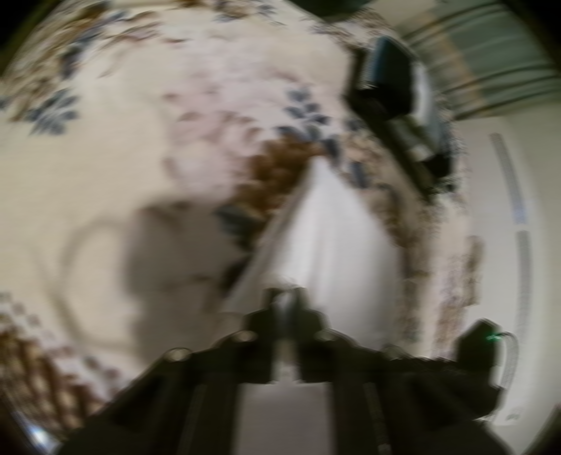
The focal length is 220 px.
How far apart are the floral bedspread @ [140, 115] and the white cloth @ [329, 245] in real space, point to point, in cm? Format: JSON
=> {"estimate_cm": 20.9}
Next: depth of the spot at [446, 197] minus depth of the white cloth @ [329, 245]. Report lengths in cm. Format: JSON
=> {"estimate_cm": 30.5}
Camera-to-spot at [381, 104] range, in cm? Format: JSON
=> {"estimate_cm": 25.1}
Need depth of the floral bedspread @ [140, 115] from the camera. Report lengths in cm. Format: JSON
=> {"estimate_cm": 13.3}
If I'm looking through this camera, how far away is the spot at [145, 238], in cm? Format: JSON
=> {"estimate_cm": 13.3}
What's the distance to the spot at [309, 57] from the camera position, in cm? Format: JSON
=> {"estimate_cm": 25.8}
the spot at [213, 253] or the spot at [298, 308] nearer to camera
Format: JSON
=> {"estimate": "spot at [298, 308]"}
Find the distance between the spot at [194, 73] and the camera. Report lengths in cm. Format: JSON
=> {"estimate_cm": 15.9}
